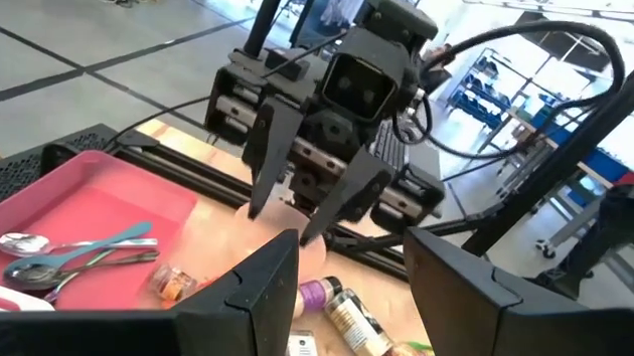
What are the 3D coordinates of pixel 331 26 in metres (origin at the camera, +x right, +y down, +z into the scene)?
(0.047, -0.492, 1.061)

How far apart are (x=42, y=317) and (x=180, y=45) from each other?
156.68 inches

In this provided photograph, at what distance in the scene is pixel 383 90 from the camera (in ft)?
0.710

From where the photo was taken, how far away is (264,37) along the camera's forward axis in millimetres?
1000

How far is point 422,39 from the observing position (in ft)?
0.851

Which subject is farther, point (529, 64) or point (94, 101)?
point (529, 64)

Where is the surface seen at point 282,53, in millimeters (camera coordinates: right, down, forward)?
(-105, -375, 985)

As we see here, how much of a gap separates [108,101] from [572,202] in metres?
4.766

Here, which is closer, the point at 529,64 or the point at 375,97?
the point at 375,97

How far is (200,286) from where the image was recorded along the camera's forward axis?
461 mm

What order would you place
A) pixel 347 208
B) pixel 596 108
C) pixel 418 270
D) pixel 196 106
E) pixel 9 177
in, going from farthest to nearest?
pixel 196 106 → pixel 9 177 → pixel 596 108 → pixel 347 208 → pixel 418 270

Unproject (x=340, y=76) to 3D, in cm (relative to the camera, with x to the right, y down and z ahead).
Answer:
(1.6, -6.8, 22.0)

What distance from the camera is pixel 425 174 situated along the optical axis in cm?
23.6

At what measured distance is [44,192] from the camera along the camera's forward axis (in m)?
0.443

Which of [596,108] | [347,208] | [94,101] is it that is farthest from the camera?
[94,101]

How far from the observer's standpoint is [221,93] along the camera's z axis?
0.236 m

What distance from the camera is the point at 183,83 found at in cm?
284.4

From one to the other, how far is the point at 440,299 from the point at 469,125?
18.675 ft

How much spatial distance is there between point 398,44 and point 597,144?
0.493 m

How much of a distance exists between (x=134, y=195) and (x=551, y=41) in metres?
5.972

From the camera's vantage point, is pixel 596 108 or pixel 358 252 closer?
pixel 596 108

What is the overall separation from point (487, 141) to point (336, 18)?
476.4cm

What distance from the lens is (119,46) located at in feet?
9.302
